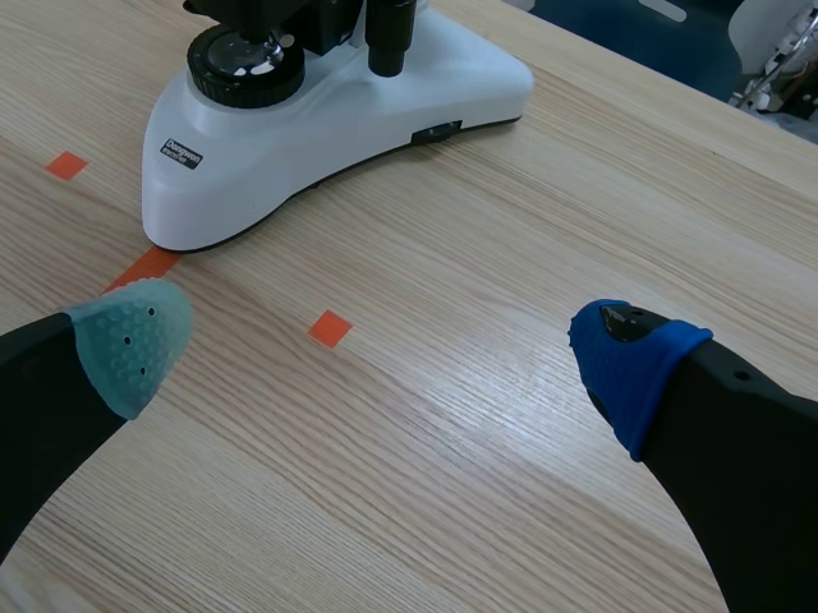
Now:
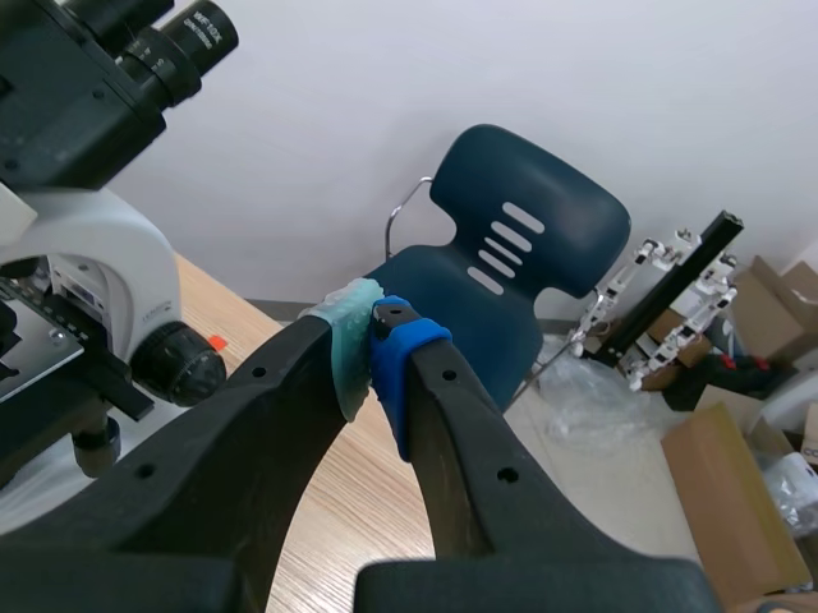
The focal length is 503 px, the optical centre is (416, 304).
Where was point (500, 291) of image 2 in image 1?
[682, 17]
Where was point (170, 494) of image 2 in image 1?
on the gripper
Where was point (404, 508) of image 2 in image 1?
[685, 160]
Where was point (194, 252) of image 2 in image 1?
hidden
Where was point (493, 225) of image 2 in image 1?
out of view
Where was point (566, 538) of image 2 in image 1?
on the gripper
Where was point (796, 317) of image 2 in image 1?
out of view
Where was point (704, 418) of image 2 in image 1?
out of view
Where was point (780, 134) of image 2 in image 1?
out of view
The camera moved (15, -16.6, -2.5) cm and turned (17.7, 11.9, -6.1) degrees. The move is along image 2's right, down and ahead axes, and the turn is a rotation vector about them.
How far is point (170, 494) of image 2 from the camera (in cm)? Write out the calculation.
Same point in image 1: it moves with the camera, so can't triangulate
Estimated depth ≈ 6.0 cm
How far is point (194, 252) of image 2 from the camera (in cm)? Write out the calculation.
Same point in image 1: hidden, so can't triangulate
Estimated depth ≈ 132.0 cm
